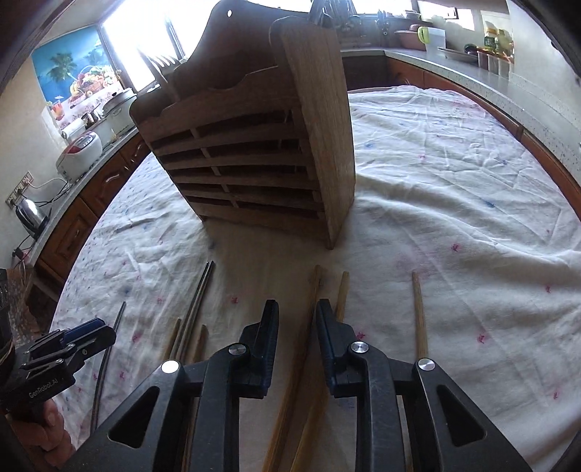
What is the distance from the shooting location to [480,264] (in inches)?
4.08

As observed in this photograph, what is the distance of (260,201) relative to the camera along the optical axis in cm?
13.6

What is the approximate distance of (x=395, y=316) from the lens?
0.11m

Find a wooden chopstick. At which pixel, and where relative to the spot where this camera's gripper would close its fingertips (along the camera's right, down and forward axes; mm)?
[303,348], offset (3, 16, -20)

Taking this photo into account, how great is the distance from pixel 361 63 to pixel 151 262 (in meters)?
1.10

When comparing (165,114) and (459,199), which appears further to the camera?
(459,199)

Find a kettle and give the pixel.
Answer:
(30, 214)

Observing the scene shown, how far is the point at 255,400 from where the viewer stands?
0.10m

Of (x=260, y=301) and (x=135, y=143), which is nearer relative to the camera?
(x=260, y=301)

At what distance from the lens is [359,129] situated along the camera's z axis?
0.763 ft

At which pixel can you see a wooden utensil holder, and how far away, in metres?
(261, 152), 0.103 metres

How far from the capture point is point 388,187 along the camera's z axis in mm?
161

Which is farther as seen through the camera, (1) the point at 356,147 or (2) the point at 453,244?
(1) the point at 356,147

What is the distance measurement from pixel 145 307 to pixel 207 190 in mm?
111

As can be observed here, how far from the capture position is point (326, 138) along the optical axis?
0.10 meters

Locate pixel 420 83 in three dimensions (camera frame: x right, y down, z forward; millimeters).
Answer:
(400, -528, 481)

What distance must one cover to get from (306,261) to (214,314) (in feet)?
0.23

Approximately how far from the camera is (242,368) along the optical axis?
6.8 centimetres

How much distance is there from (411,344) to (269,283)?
9.1 centimetres

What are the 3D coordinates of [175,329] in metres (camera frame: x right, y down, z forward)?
(-0.083, 0.056, 0.132)
